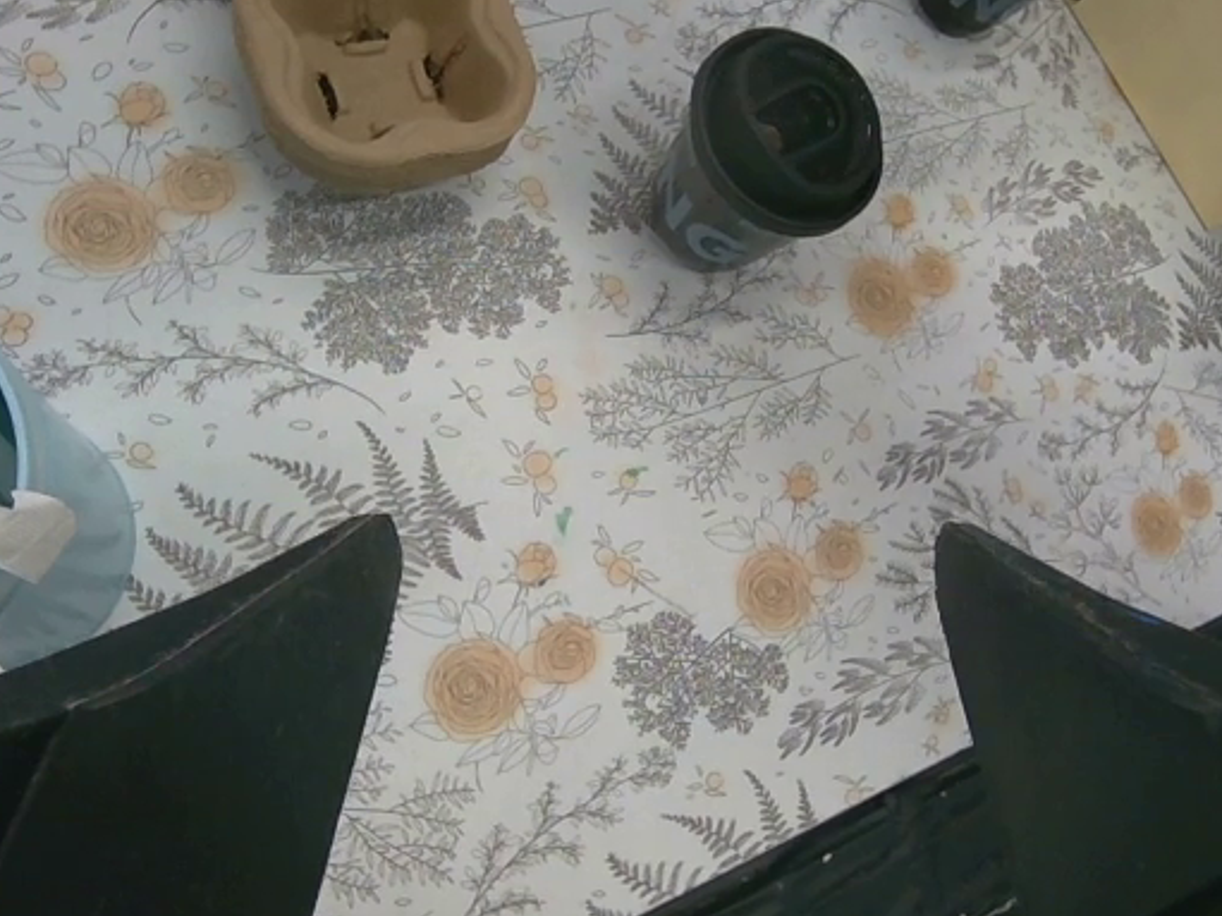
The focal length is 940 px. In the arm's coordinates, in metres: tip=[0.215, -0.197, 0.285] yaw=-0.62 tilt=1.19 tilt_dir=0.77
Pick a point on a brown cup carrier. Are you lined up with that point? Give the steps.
Brown cup carrier: at (381, 39)
Where the gripper would land, going straight down: (404, 633)
Error right in the image ≈ -0.037 m
Error up in the image ≈ 0.251 m
Image right, in the arm's axes = (cos(yaw), sin(yaw)) = (cos(-0.62), sin(-0.62)) = (0.814, -0.581)
Image up, in the arm's axes = (-sin(yaw), cos(yaw)) = (0.581, 0.814)
Move = error right × image right + error up × image up = -0.037 × (0.814, -0.581) + 0.251 × (0.581, 0.814) = (0.116, 0.226) m
New position = tip + move = (0.215, -0.197) + (0.116, 0.226) = (0.331, 0.029) m
Length of the move = √(0.116² + 0.226²) = 0.254 m
Lined up (within 0.02 m)? 0.254 ≥ 0.02, so no
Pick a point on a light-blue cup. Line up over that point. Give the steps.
Light-blue cup: at (13, 623)
Where the gripper would land, going straight down: (404, 633)
Error right in the image ≈ -0.117 m
Error up in the image ≈ -0.007 m
Image right, in the arm's axes = (cos(yaw), sin(yaw)) = (cos(-0.62), sin(-0.62)) = (0.814, -0.581)
Image up, in the arm's axes = (-sin(yaw), cos(yaw)) = (0.581, 0.814)
Move = error right × image right + error up × image up = -0.117 × (0.814, -0.581) + (-0.007) × (0.581, 0.814) = (-0.099, 0.062) m
New position = tip + move = (0.215, -0.197) + (-0.099, 0.062) = (0.116, -0.135) m
Length of the move = √((-0.099)² + 0.062²) = 0.117 m
Lined up to begin with (within 0.02 m)? 0.117 ≥ 0.02, so no
